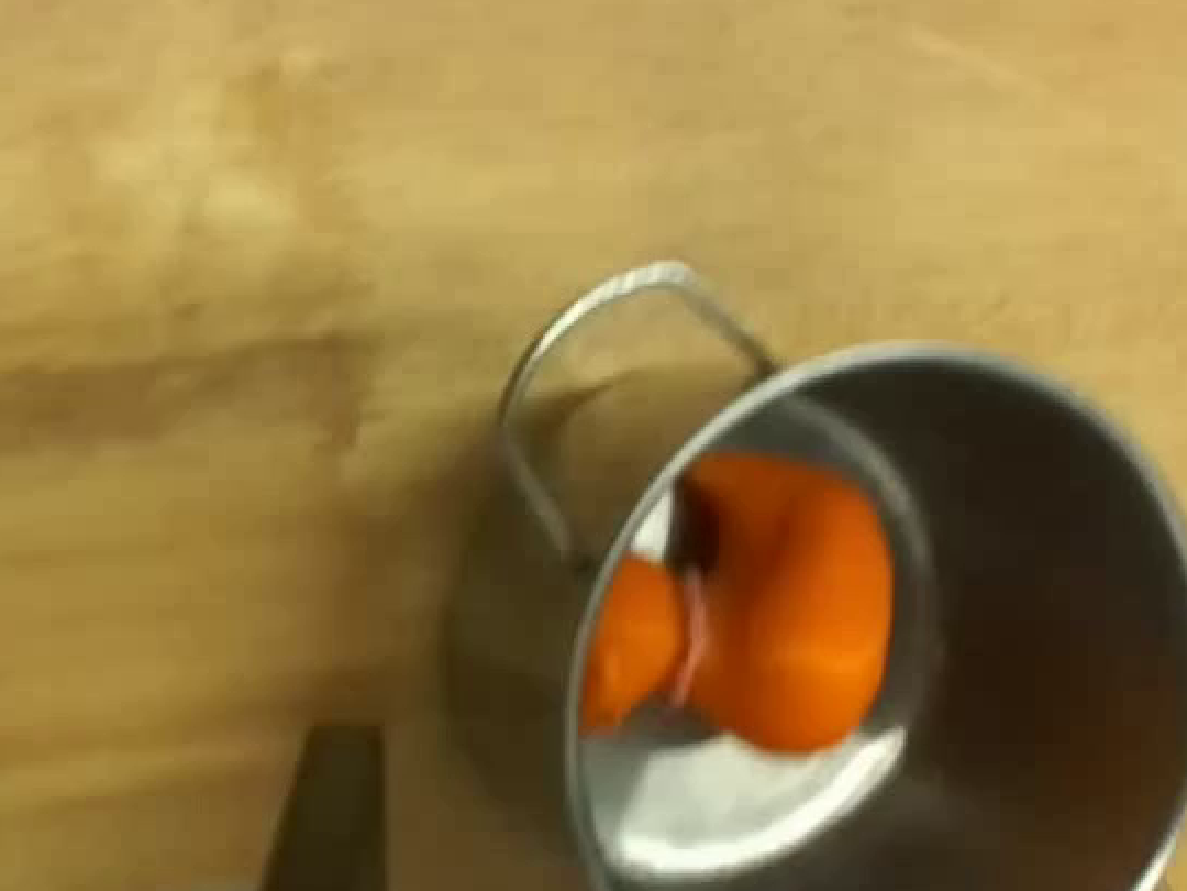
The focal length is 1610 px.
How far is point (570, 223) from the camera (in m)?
0.256
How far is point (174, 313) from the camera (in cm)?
24.0
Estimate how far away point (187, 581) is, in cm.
24.7
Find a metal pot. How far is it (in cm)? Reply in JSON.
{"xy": [873, 885], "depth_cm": 27.0}
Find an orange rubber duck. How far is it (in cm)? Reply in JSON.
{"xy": [746, 639], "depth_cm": 24.8}
